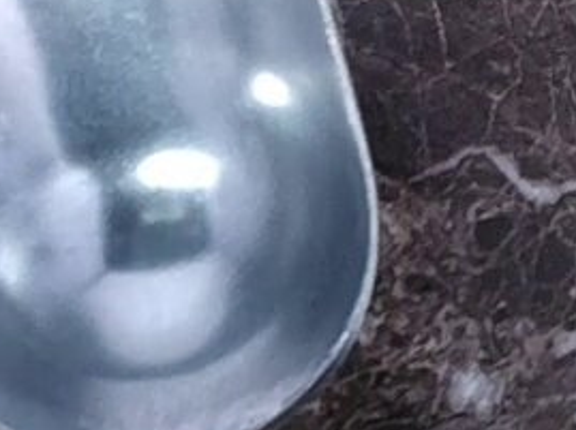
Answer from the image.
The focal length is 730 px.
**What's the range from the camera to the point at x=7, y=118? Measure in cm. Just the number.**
8.4

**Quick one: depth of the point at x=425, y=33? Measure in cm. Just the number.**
12.5

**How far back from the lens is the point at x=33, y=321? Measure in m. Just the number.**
0.088

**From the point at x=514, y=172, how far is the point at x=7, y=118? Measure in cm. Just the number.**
8.2

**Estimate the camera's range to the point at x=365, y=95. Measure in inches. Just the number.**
4.8

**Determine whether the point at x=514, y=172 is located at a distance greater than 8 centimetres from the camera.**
yes

